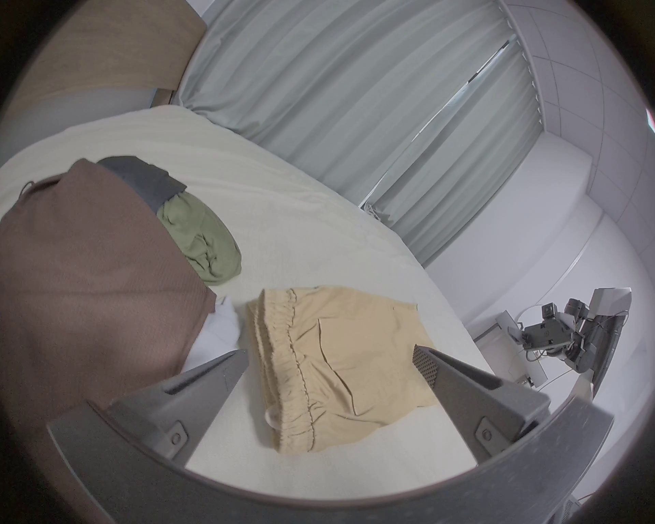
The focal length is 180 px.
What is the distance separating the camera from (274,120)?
818mm

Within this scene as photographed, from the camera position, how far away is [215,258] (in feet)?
0.612

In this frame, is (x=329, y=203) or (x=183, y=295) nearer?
(x=183, y=295)

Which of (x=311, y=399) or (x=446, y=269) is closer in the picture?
(x=311, y=399)

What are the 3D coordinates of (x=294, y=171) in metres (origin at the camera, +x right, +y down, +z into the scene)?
(-0.179, -0.498, 0.898)

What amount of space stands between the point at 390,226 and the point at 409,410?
158.3 centimetres

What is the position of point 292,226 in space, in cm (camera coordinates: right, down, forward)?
(-8.4, -8.7, 41.2)

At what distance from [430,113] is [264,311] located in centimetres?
153.4

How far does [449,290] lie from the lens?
1812 mm

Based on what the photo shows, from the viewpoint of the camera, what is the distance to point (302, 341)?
175 millimetres

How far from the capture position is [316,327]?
0.204 meters

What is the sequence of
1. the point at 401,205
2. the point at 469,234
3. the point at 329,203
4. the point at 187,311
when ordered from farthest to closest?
the point at 469,234 > the point at 401,205 > the point at 329,203 > the point at 187,311

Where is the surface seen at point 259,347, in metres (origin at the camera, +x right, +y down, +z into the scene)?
(-0.060, 0.075, 0.142)

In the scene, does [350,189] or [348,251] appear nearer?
[348,251]

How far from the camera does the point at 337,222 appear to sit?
656mm

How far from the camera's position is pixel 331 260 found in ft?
1.345

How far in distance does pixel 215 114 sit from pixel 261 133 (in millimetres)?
283

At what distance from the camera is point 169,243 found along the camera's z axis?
14.2cm

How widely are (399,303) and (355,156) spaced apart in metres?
1.039

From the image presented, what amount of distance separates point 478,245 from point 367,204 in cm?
144.2

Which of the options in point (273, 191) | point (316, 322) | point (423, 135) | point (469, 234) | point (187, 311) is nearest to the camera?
point (187, 311)

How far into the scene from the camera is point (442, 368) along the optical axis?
0.065 m

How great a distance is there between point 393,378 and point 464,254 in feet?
7.057
